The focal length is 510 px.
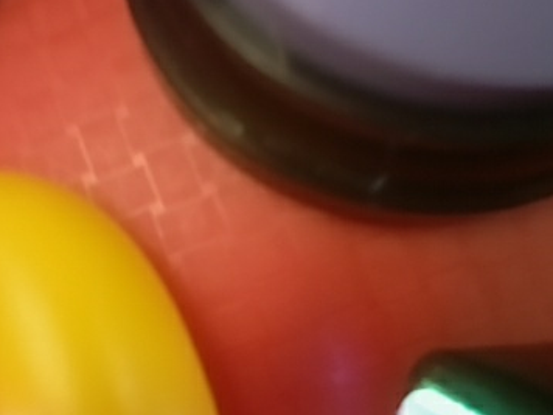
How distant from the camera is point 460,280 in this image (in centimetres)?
7.9

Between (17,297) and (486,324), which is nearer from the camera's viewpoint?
(17,297)

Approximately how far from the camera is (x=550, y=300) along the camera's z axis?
79mm

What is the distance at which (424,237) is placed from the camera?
0.079 metres

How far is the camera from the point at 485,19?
1.92 inches

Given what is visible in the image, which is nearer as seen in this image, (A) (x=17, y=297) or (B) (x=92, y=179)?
(A) (x=17, y=297)

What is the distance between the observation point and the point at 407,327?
3.03 inches

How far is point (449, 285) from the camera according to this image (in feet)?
0.257

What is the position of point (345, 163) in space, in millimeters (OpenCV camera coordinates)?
(9, -5, 65)

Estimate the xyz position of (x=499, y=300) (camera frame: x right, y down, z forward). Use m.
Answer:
(0.033, 0.014, 0.078)

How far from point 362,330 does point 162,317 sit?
0.103 ft

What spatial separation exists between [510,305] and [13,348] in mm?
69

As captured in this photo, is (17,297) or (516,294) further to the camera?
(516,294)

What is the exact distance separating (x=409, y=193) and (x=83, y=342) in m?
0.044

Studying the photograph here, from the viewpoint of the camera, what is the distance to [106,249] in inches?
2.43

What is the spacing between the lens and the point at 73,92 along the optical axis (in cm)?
8.0

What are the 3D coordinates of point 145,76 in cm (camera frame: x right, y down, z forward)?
(-2.1, -2.1, 8.1)

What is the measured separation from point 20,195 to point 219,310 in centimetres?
3.3

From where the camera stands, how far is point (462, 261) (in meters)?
0.079

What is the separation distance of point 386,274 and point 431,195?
15 millimetres

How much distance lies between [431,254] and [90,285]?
0.049 metres
